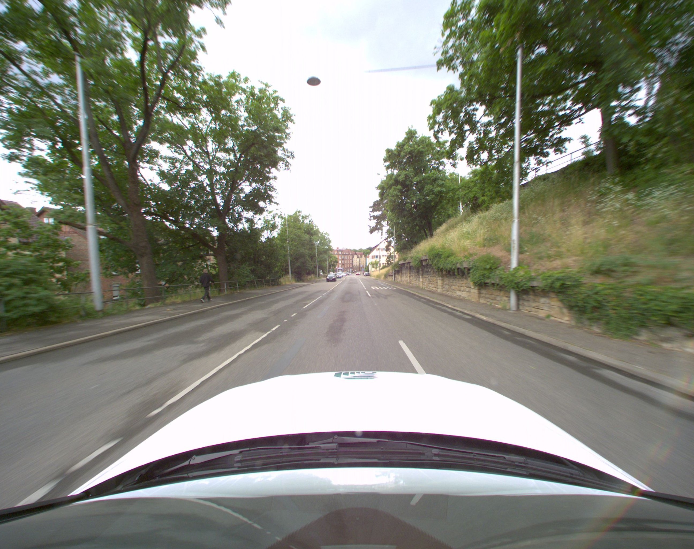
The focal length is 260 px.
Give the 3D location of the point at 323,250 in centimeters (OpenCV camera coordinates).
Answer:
(-840, -649, 7585)

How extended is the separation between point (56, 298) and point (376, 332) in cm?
976

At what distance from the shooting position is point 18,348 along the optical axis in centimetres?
550

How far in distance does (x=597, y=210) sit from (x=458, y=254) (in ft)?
18.9

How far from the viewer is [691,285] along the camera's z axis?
443 cm

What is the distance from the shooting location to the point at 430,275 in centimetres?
2018

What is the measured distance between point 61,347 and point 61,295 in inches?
130

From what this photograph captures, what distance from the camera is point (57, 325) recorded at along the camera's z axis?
7.56m

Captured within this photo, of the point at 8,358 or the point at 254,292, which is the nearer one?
the point at 8,358

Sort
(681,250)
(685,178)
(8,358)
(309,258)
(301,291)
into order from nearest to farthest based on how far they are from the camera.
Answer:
(8,358) < (681,250) < (685,178) < (301,291) < (309,258)

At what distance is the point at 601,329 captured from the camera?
577 cm

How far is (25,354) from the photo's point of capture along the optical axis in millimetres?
5276

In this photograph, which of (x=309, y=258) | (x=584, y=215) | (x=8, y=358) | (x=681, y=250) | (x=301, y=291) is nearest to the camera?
(x=8, y=358)

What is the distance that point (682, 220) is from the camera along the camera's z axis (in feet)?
21.0

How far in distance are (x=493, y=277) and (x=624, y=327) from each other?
4.98 metres

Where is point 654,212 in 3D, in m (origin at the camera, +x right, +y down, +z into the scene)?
(8.14, -1.60, 6.98)

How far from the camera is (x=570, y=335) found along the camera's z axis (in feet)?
18.9

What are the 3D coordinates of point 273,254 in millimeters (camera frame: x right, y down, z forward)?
(-9727, -2283, 32182)

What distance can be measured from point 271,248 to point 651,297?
28.3m

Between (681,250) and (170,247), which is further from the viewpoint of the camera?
(170,247)

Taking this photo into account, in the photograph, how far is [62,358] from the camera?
508cm

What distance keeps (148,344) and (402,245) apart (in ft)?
111

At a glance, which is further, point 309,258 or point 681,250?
point 309,258
